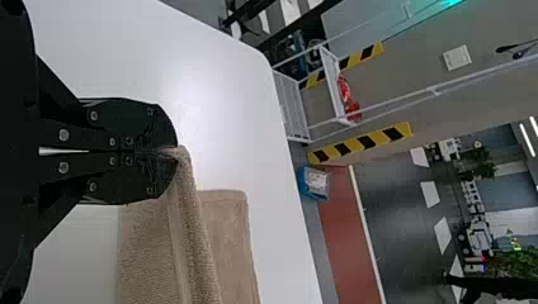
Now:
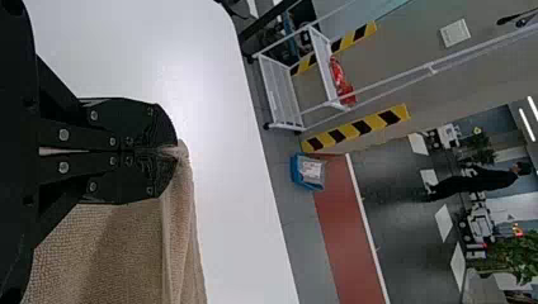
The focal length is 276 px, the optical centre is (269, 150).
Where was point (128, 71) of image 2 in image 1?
[203, 118]
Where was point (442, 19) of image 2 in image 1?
[445, 44]
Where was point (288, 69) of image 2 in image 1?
[297, 83]
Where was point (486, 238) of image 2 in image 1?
[485, 252]
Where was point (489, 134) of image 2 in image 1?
[489, 148]
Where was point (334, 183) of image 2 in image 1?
[337, 193]
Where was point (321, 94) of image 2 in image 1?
[329, 110]
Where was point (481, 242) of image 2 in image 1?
[480, 256]
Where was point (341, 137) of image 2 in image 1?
[347, 150]
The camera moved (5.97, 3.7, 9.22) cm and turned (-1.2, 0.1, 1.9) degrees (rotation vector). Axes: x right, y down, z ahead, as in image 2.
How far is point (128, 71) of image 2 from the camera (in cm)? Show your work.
Match in image 1: (203, 118)
Lens distortion: small
Without the rotation = (203, 118) rotated by (1.2, -0.1, -1.9) degrees = (201, 114)
Disparity in x = 201 − 128 = 73 px
Pixels from centre = 201 − 269 = -68 px
Depth = (focal length × move right − pixels from centre × move ahead) ÷ disparity = (276 × 5.97 − (-68) × 9.22) ÷ 73 = (1647.72 − (-626.96)) ÷ 73 = 2274.68 ÷ 73 = 31.2 cm
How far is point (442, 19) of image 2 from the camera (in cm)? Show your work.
Match in image 1: (445, 44)
Lens distortion: small
Without the rotation = (445, 44) rotated by (1.2, -0.1, -1.9) degrees = (442, 32)
Disparity in y = 32 − 19 = 13 px
Pixels from centre = 32 − 150 = -118 px
Depth = (focal length × move down − pixels from centre × move ahead) ÷ disparity = (276 × 3.7 − (-118) × 9.22) ÷ 13 = (1021.2 − (-1087.96)) ÷ 13 = 2109.16 ÷ 13 = 162.2 cm
